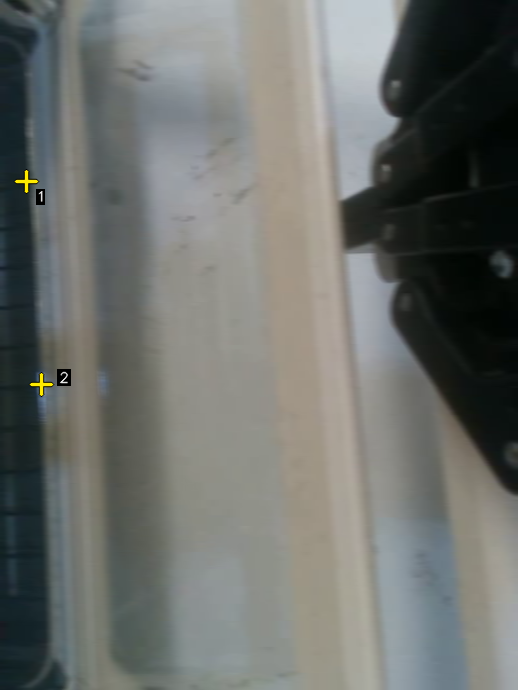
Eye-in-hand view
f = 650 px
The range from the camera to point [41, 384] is 368 mm.
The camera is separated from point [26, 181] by 385 mm.
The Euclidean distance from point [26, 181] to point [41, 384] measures 120 mm.
